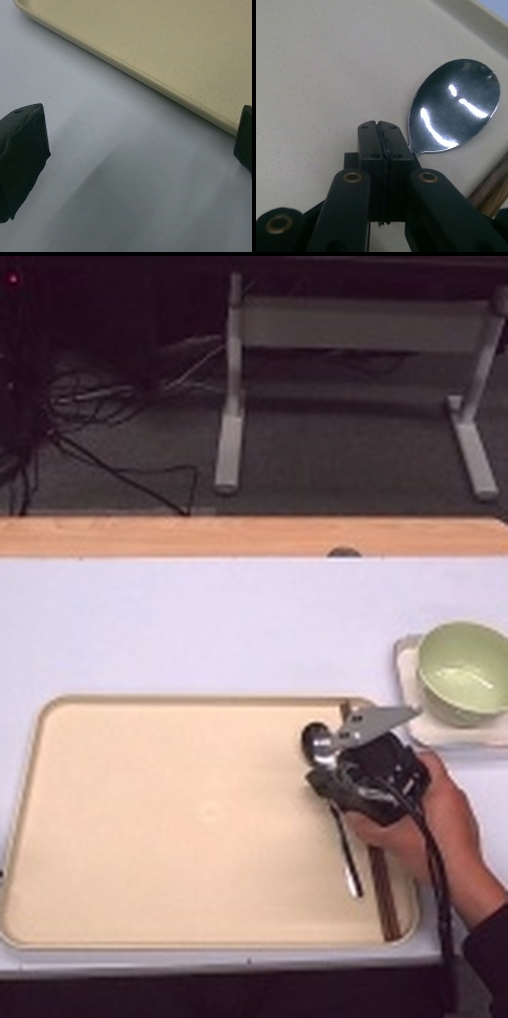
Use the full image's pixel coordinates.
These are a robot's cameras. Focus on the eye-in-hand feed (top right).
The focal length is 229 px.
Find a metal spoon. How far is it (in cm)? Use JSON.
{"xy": [455, 107], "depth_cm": 11.3}
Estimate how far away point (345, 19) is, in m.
0.15
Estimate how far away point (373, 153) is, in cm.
7.8
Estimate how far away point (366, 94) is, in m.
0.13
